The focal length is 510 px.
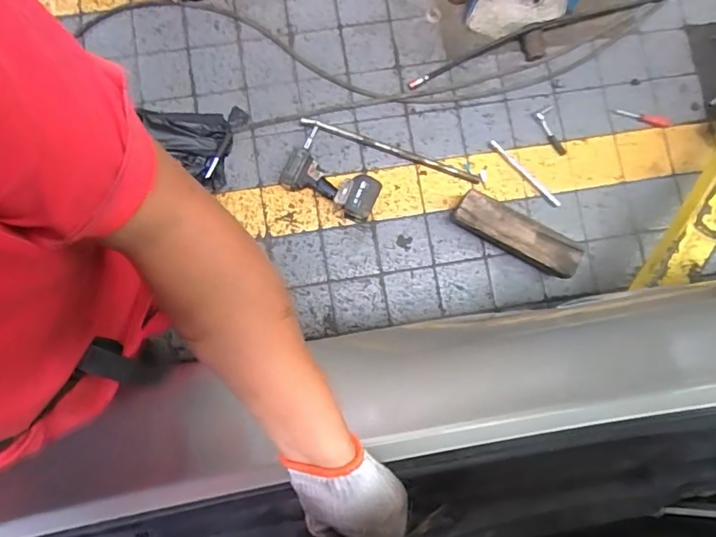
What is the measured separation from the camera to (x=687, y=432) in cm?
47.7

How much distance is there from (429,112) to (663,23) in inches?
30.48

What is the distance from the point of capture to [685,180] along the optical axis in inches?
59.48

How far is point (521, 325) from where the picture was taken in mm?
675

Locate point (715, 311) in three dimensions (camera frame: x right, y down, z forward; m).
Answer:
(0.414, 0.050, 0.600)

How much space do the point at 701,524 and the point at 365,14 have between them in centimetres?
154.3

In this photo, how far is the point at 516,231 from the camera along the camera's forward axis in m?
1.39

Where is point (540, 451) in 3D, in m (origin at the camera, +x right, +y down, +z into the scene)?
(0.172, 0.173, 0.484)

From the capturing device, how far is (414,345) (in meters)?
0.67

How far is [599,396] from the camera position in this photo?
0.49 metres

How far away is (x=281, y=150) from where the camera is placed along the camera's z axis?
1519 millimetres

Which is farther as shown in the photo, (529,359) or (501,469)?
(529,359)

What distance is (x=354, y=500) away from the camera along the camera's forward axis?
1.283 feet

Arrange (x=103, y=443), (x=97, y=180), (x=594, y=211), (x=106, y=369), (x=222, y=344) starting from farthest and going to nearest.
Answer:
1. (x=594, y=211)
2. (x=103, y=443)
3. (x=106, y=369)
4. (x=222, y=344)
5. (x=97, y=180)

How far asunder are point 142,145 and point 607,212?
1485mm

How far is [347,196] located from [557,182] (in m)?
0.63

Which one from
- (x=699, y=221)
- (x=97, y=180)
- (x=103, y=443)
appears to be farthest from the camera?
(x=699, y=221)

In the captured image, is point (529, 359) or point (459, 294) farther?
point (459, 294)

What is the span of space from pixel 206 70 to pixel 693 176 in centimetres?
149.9

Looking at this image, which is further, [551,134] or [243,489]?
[551,134]

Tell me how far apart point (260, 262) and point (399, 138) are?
1221mm

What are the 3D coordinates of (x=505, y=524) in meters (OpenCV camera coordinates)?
(0.143, 0.250, 0.500)

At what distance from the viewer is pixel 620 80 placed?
1529mm
